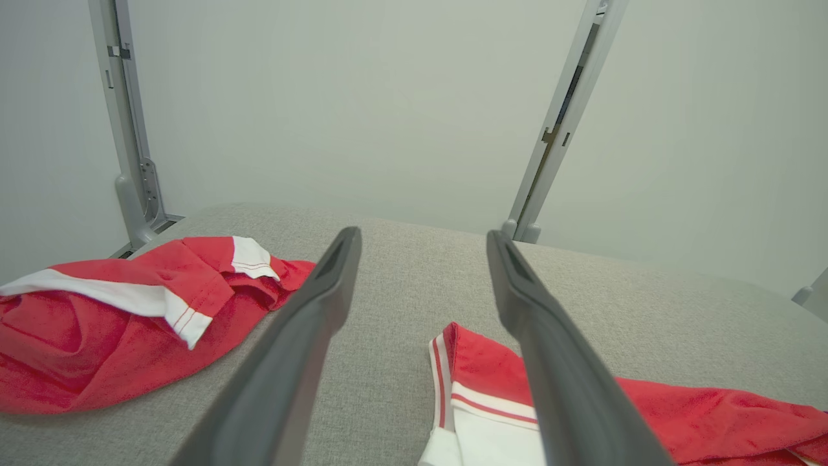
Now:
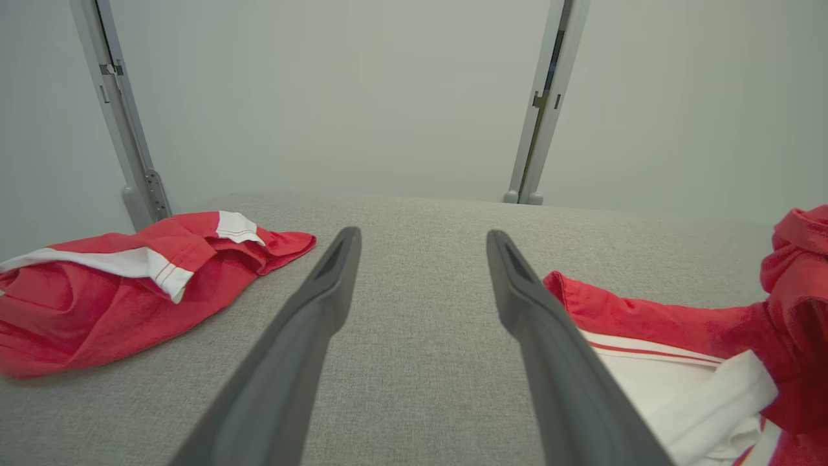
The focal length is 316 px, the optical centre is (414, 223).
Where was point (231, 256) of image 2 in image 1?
[245, 291]
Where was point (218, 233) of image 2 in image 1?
[234, 266]
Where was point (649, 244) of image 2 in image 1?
[650, 303]
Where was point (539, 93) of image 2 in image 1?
[550, 129]
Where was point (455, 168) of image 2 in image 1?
[459, 192]
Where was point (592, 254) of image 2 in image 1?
[598, 310]
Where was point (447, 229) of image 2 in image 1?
[458, 270]
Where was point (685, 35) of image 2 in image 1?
[695, 91]
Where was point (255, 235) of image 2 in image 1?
[269, 269]
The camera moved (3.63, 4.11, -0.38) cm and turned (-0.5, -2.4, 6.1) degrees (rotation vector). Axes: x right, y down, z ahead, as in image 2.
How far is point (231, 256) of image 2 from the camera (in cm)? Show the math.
Match in image 1: (245, 291)
Lens distortion: small
Corrected for the turn = (245, 291) rotated by (0.5, 2.4, -6.1) degrees = (270, 303)
Shift in y = 303 - 256 = 47 px
Pixels from centre = 303 - 223 = 80 px
Depth = (focal length * move down - pixels from centre * move ahead) / shift = (316 * 4.11 - 80 * (-0.38)) / 47 = (1298.76 - (-30.4)) / 47 = 1329.16 / 47 = 28.3 cm
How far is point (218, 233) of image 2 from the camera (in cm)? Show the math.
Match in image 1: (234, 266)
Lens distortion: small
Corrected for the turn = (234, 266) rotated by (0.5, 2.4, -6.1) degrees = (257, 280)
Shift in y = 280 - 233 = 47 px
Pixels from centre = 280 - 223 = 57 px
Depth = (focal length * move down - pixels from centre * move ahead) / shift = (316 * 4.11 - 57 * (-0.38)) / 47 = (1298.76 - (-21.66)) / 47 = 1320.42 / 47 = 28.1 cm
